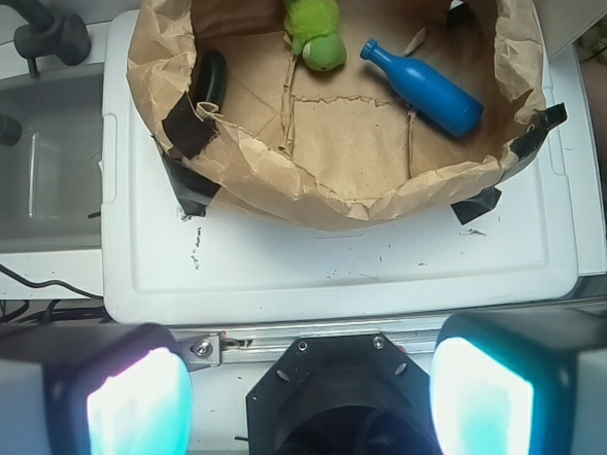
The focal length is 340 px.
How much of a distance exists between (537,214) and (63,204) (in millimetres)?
489

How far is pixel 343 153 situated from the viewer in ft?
0.975

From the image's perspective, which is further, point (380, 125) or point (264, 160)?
point (380, 125)

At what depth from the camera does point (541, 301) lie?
28.8 cm

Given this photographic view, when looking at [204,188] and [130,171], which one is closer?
[204,188]

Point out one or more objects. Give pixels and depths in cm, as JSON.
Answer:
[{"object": "white lid", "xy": [344, 272], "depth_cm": 28.9}, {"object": "grey sink", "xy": [40, 168], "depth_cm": 37.7}]

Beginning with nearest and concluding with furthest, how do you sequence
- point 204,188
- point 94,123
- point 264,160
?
point 264,160
point 204,188
point 94,123

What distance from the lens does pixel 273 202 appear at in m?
0.183

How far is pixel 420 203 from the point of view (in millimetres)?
170

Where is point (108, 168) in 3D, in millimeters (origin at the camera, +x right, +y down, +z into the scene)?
(-176, -53, 297)

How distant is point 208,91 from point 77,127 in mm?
203

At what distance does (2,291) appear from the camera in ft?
0.999

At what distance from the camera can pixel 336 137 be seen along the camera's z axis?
11.74 inches

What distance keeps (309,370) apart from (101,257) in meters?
0.206

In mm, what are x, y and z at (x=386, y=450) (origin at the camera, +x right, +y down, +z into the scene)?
(49, 130, 191)

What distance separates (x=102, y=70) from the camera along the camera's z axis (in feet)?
1.056

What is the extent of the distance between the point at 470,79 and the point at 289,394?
30.0 centimetres

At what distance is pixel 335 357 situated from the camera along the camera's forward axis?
26.8 centimetres
